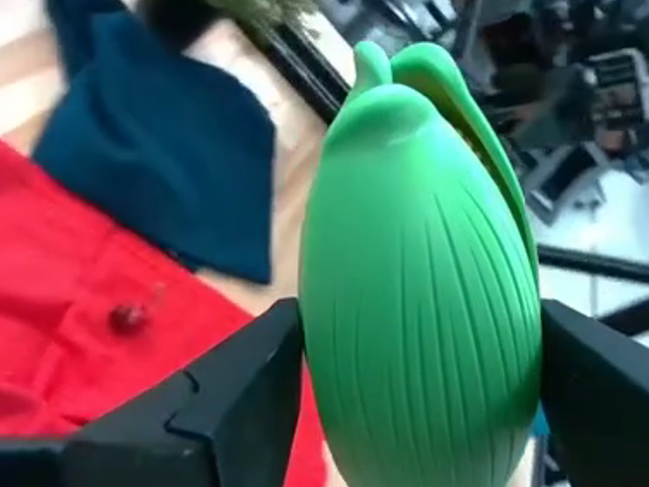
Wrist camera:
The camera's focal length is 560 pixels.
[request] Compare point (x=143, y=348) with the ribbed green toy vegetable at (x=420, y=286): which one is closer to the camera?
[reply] The ribbed green toy vegetable at (x=420, y=286).
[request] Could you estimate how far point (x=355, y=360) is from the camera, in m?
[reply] 0.085 meters.
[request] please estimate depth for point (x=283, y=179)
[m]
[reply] 0.583 meters.
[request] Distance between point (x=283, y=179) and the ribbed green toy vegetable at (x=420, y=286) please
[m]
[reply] 0.511 meters.
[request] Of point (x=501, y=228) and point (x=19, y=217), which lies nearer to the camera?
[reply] Point (x=501, y=228).
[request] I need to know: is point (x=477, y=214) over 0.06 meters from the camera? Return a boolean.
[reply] True
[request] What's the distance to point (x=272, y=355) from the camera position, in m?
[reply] 0.082 meters.
